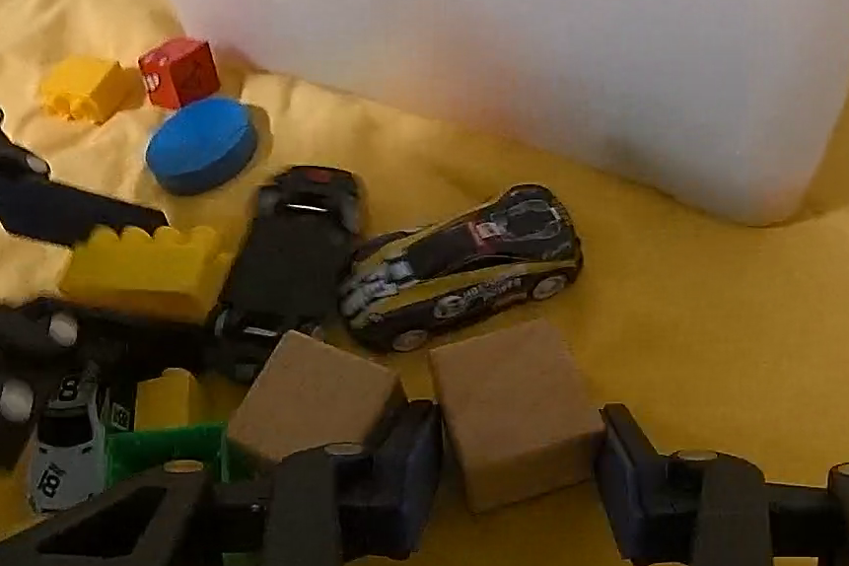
How far should the jaws open to grab the tan wooden cube at [518, 411] in millimetres? About 26 millimetres.
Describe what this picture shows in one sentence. Black gripper parts reach over a yellow cloth scattered with toy cars, plain tan blocks and colourful toy pieces, with a whitish translucent container behind them.
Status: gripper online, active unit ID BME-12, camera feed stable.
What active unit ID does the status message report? BME-12
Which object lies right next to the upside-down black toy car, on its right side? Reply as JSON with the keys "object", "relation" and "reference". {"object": "black and yellow toy car", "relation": "next to", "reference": "upside-down black toy car"}
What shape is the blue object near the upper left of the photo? It is a flat, round disc.
